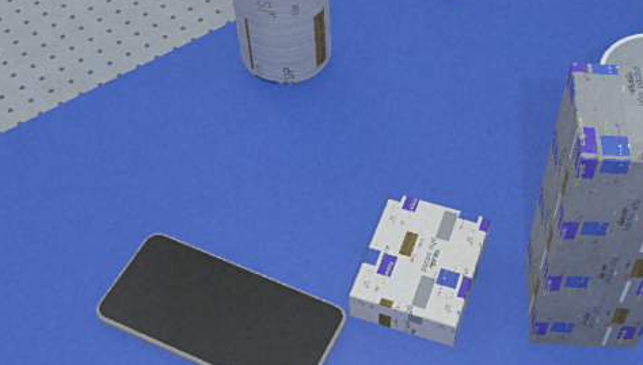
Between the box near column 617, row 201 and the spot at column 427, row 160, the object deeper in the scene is the spot at column 427, row 160.
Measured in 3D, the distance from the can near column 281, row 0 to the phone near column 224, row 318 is 23.2 centimeters.
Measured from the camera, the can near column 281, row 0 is 68.8 centimeters away.
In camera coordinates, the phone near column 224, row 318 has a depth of 62.8 centimeters.
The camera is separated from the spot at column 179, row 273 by 65.0 centimeters.
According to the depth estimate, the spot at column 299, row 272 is 65.6 centimeters from the camera.
